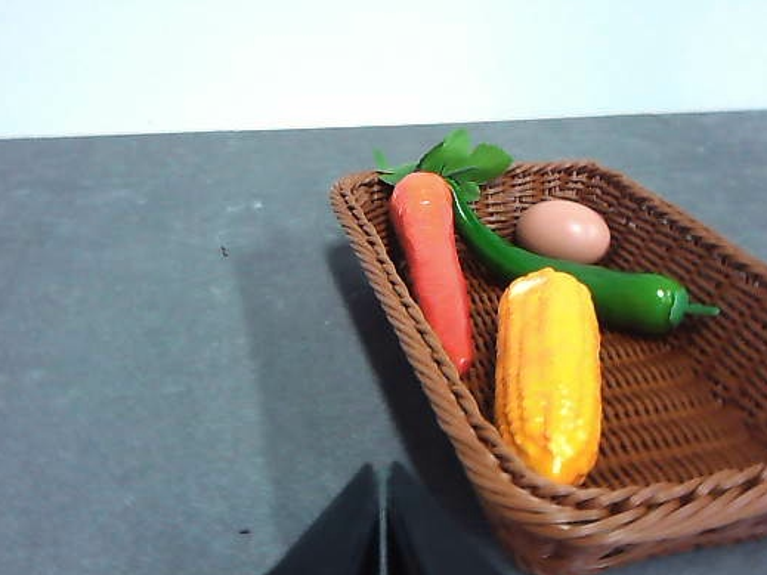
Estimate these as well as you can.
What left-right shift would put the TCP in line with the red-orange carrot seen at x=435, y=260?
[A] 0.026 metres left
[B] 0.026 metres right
B
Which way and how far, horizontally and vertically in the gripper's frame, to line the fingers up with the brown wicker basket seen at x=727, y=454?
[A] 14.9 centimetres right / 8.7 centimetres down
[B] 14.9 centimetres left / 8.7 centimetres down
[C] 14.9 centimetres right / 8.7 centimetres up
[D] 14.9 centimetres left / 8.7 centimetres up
A
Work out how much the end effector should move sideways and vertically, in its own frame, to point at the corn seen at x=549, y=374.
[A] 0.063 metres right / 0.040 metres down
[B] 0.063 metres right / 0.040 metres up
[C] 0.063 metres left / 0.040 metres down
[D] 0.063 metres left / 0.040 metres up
A
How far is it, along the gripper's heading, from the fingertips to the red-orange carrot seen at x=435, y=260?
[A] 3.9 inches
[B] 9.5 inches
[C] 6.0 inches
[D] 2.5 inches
B
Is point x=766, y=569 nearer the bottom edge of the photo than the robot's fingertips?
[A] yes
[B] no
A
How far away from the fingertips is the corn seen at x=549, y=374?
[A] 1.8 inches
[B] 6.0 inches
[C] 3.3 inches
B
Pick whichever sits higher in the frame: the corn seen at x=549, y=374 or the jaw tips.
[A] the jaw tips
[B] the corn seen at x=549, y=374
B
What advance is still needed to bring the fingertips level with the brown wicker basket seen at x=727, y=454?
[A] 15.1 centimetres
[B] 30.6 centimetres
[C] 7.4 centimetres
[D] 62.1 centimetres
A
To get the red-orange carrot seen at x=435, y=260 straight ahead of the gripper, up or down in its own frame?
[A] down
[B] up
A
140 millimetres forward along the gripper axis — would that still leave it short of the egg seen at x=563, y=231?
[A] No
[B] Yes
B
